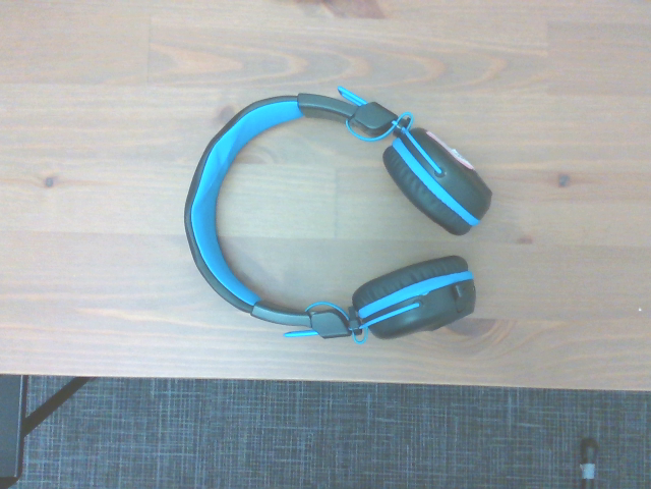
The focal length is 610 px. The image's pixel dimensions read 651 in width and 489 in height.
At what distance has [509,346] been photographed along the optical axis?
0.380 metres

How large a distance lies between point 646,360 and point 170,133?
0.324 m

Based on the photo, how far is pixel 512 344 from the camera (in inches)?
14.96

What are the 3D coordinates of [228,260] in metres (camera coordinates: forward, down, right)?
(0.381, 0.009, -0.060)

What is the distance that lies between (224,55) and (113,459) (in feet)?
3.081

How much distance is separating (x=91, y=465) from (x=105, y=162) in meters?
0.901

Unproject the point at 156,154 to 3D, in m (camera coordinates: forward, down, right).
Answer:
(0.383, -0.057, -0.105)

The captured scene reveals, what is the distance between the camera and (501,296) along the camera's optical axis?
0.381 metres

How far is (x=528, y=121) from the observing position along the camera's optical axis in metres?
0.386

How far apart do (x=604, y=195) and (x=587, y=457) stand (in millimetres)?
869

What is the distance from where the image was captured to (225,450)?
111.3 cm

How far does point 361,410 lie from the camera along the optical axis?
111.5cm

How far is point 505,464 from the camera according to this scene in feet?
3.620

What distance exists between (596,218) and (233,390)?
2.798ft

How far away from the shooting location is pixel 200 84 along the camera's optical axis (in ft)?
1.265

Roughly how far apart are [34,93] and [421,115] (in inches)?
9.49

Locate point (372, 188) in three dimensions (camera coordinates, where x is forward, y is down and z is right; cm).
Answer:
(38.3, -3.6, 3.0)

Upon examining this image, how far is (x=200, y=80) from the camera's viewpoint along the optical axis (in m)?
0.386
